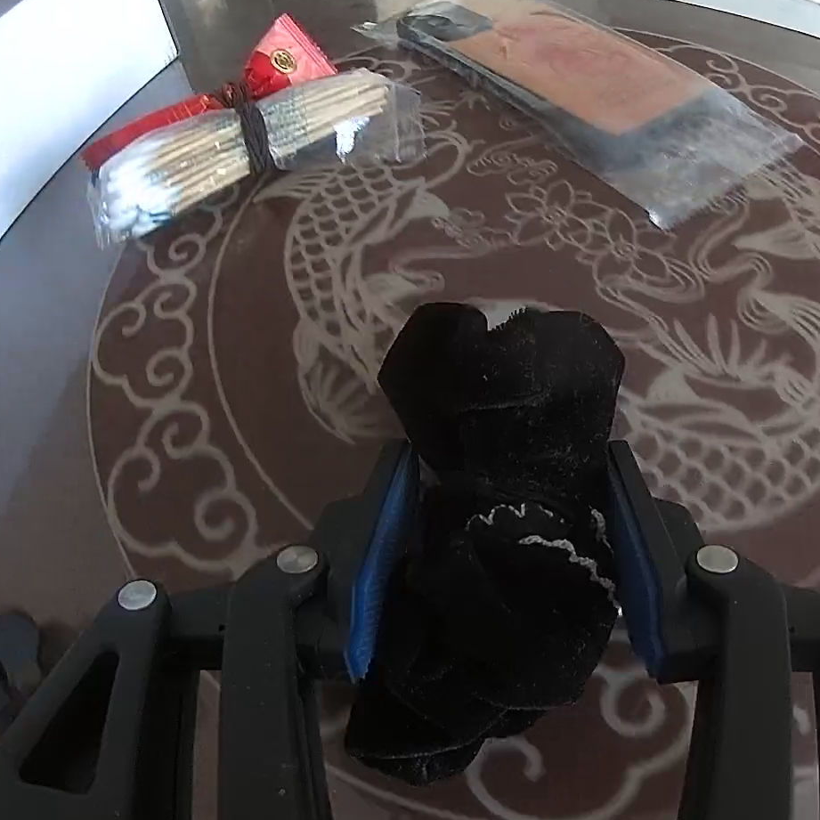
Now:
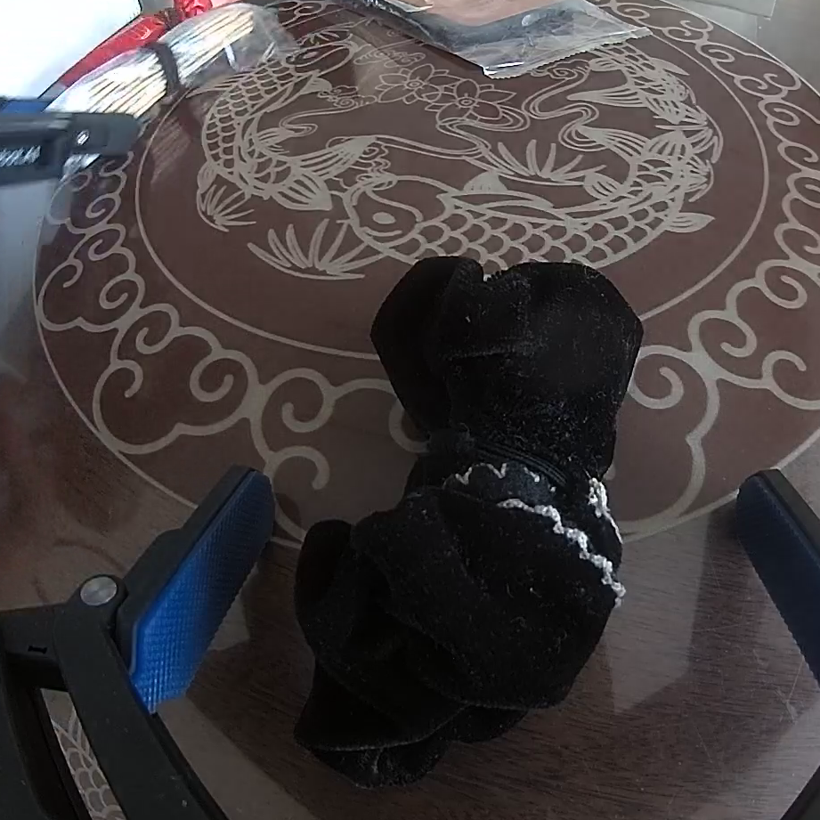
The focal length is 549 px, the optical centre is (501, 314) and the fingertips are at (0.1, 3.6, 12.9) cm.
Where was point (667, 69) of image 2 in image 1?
out of view
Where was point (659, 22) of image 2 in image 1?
[799, 117]
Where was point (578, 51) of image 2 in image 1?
[740, 174]
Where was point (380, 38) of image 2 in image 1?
[493, 132]
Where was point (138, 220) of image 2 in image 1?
[222, 402]
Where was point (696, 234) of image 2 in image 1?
out of view
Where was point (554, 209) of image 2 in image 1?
[748, 424]
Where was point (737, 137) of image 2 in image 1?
out of view
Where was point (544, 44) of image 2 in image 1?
[701, 164]
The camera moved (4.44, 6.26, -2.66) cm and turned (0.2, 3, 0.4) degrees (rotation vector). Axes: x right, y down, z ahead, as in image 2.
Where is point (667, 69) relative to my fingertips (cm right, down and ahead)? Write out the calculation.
Match in image 1: out of view, so can't triangulate
Depth ≈ 22.4 cm
Right of the camera ≈ 7.5 cm
Down from the camera ≈ -11.2 cm
Offset = (right, down, depth) − fingertips = (7.5, -11.2, 22.4) − (0.1, 3.6, 12.9) = (7.4, -14.8, 9.5) cm
Between the fingers? no
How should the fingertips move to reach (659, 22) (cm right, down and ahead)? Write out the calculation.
Match in image 1: (799, 117)
Lens distortion: too large to triangulate
Depth ≈ 25.6 cm
Right of the camera ≈ 8.5 cm
Down from the camera ≈ -15.7 cm
Offset = (right, down, depth) − fingertips = (8.5, -15.7, 25.6) − (0.1, 3.6, 12.9) = (8.4, -19.3, 12.7) cm
Between the fingers? no
